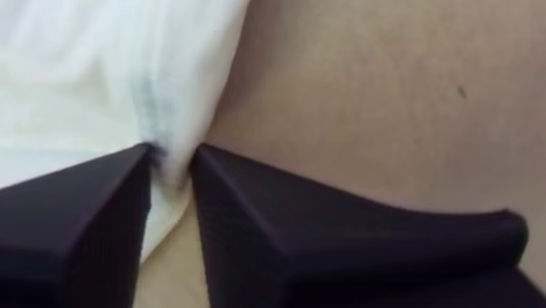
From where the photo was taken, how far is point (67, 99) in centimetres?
11.7

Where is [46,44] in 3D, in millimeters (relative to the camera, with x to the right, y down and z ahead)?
(-63, -29, 113)

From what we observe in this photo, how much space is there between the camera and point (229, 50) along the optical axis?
11.3cm

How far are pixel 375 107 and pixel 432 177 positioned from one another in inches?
1.10

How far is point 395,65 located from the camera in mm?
120

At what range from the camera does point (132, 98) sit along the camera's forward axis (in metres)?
0.11

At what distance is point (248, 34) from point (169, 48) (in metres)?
0.02

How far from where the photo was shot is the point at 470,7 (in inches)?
4.56

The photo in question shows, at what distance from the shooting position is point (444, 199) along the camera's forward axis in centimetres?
12.9

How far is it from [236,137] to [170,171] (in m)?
0.02

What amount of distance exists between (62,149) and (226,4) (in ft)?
0.21

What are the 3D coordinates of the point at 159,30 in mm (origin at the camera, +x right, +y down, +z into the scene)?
(-29, -31, 109)

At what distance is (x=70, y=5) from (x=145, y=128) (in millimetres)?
41

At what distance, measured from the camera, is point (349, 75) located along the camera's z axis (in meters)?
0.12

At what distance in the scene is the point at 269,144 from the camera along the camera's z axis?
0.12 m

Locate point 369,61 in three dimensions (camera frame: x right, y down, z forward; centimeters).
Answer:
(2.6, -2.4, 11.9)

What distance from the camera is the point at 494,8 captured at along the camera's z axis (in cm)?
11.6
